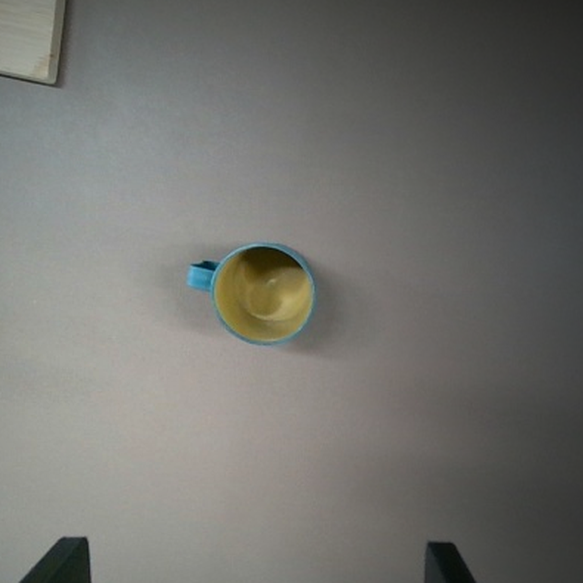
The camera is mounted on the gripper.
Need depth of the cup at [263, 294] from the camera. Its depth is about 549 mm.
